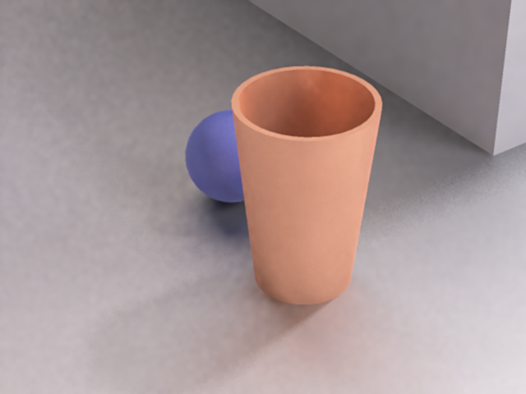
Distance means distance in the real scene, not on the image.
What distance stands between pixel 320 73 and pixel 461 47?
0.457 feet

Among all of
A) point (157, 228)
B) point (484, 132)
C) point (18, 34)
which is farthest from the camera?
point (18, 34)

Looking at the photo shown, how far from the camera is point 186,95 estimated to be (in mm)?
770

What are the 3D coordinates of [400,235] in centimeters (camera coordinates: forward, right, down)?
(65.2, 6.9, 1.9)

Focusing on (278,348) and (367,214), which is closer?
(278,348)

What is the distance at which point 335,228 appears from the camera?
580 millimetres

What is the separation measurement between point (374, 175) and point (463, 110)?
0.07 metres

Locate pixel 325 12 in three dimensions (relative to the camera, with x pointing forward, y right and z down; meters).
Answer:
(0.806, 0.038, -0.114)

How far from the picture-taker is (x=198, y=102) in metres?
0.76

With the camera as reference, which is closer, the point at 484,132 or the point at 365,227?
the point at 365,227

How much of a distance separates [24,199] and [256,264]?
0.467ft

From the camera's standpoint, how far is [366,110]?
586 mm

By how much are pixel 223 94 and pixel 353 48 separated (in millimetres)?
87

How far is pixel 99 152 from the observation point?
0.72 metres

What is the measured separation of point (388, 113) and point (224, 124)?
0.449ft

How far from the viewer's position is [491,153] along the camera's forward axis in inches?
28.17

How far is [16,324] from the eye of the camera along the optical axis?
1.949 feet

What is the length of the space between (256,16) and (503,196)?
249 mm

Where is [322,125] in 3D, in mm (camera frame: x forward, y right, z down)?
(609, 28, -33)

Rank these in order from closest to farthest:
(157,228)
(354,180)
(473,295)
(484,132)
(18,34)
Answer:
(354,180)
(473,295)
(157,228)
(484,132)
(18,34)

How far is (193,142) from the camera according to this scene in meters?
0.66

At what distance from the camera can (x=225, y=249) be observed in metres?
0.64

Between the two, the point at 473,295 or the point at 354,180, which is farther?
the point at 473,295
